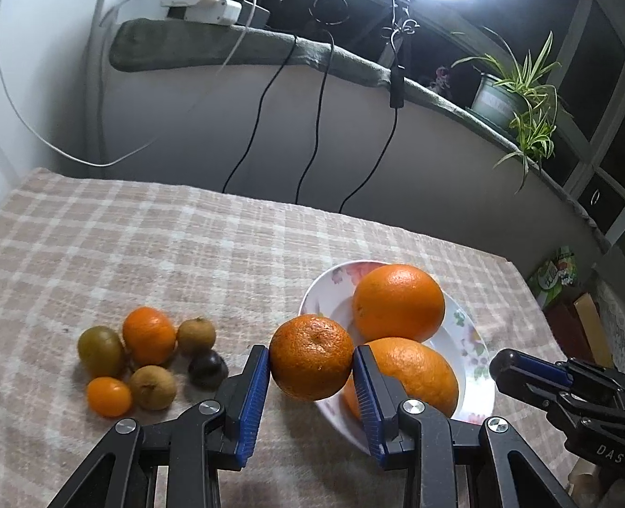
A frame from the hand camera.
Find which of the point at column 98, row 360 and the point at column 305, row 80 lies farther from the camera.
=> the point at column 305, row 80
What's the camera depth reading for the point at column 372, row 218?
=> 0.533 m
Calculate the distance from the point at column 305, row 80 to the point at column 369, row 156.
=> 0.164 m
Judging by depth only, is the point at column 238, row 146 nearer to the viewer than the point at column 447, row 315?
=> nope
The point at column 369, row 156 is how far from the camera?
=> 0.450 m
